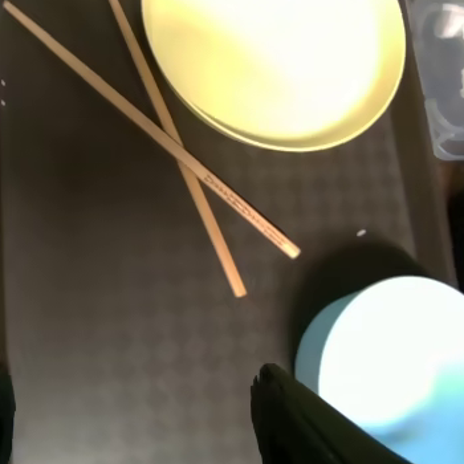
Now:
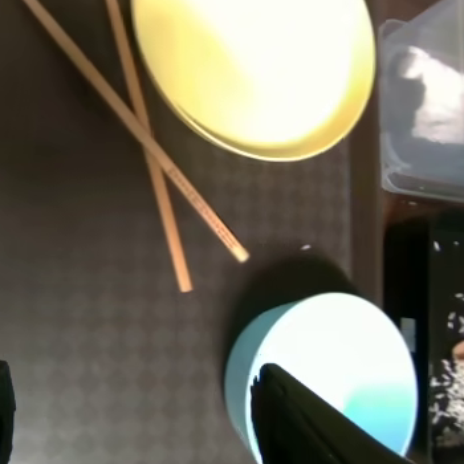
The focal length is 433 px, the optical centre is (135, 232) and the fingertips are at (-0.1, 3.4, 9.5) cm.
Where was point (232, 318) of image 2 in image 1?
[293, 316]
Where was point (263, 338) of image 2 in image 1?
[327, 334]
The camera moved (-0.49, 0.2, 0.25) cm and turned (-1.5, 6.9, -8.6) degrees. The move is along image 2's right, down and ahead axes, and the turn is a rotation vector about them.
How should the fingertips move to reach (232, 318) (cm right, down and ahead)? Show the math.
Same point in image 1: (293, 316)
Lens distortion: small
Corrected for the turn = (293, 316) rotated by (1.5, -6.9, 8.6) degrees = (223, 320)
Shift in x = 223 - 232 = -9 px, too small to triangulate
Depth by eye ~ 27.9 cm
Right of the camera = (x - centre x) * depth / focal length = (232 - 135) * 27.9 / 433 = 6.3 cm
Down from the camera = (y - centre y) * depth / focal length = (318 - 232) * 27.9 / 433 = 5.5 cm
From the fingertips = (right, down, depth) - fingertips = (6.3, 5.5, 27.9) - (-0.1, 3.4, 9.5) = (6.4, 2.1, 18.4) cm
Between the fingers? no
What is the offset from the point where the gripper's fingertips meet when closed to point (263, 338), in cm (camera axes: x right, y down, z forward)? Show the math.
Same point in image 1: (327, 334)
Lens distortion: small, but the point shifts too little to triangulate reliably
Depth by eye ~ 24.9 cm
Right of the camera = (x - centre x) * depth / focal length = (263 - 135) * 24.9 / 433 = 7.4 cm
Down from the camera = (y - centre y) * depth / focal length = (338 - 232) * 24.9 / 433 = 6.1 cm
From the fingertips = (right, down, depth) - fingertips = (7.4, 6.1, 24.9) - (-0.1, 3.4, 9.5) = (7.5, 2.7, 15.4) cm
Between the fingers? no
